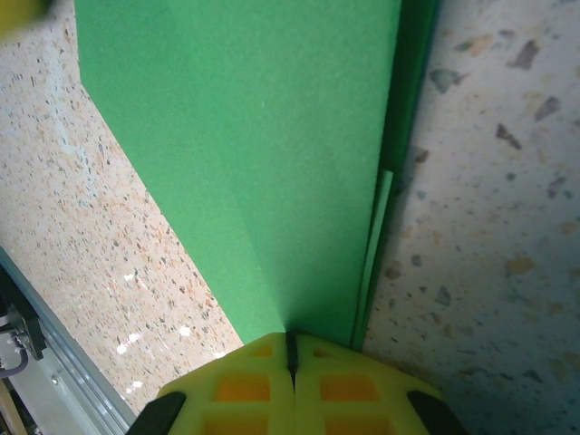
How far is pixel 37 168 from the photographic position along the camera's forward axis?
0.604ft

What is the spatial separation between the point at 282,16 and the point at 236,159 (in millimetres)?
30

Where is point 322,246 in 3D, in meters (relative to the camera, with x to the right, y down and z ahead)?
(0.006, 0.005, 0.071)

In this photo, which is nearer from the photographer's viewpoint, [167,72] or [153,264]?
[167,72]

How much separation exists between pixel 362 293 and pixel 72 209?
0.157 m

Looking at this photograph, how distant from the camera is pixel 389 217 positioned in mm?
64

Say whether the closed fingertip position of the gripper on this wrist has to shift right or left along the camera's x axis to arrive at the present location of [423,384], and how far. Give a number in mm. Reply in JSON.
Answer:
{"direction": "right", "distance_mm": 23}

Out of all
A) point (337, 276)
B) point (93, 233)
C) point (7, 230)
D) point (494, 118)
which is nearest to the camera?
point (494, 118)

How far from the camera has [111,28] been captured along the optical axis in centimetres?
8.3

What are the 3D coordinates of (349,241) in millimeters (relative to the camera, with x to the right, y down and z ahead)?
(11, 4, 67)

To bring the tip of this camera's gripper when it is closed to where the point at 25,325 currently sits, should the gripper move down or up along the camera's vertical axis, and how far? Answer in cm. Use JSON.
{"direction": "down", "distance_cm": 6.2}

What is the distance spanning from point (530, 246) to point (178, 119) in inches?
2.94

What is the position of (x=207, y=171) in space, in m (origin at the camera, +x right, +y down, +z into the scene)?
(-0.020, -0.012, 0.085)

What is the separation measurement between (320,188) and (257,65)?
0.079 ft

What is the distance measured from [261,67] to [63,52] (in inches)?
4.03

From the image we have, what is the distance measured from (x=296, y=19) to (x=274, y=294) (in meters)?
0.060

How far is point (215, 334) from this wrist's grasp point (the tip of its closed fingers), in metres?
0.039

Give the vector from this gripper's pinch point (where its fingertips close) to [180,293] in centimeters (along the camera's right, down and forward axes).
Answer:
(-4.1, -0.9, 3.4)

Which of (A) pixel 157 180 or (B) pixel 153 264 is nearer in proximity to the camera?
(A) pixel 157 180

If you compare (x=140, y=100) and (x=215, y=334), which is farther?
(x=215, y=334)

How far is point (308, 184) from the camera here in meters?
0.066

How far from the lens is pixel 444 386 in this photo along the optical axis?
0.069m

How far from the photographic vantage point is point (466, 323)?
6.2 cm

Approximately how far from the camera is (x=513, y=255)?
0.053 metres

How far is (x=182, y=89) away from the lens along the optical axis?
0.255 feet

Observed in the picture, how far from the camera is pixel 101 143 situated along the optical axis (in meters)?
0.128

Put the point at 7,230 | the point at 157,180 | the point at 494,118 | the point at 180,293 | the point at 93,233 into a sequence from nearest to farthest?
the point at 494,118 → the point at 157,180 → the point at 180,293 → the point at 93,233 → the point at 7,230
